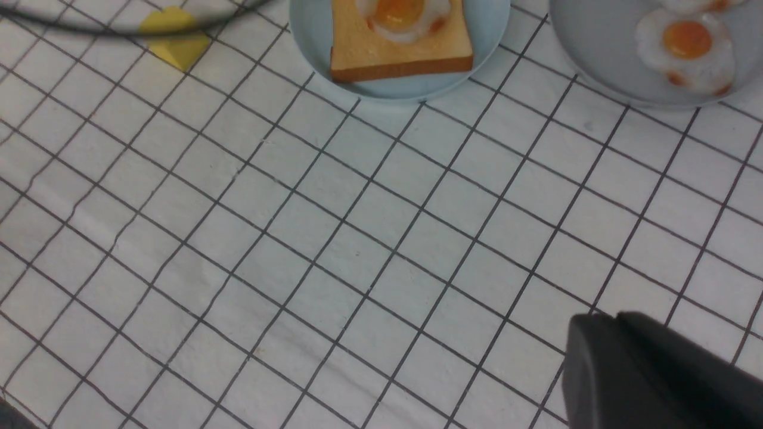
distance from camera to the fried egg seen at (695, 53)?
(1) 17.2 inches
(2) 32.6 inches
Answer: 1
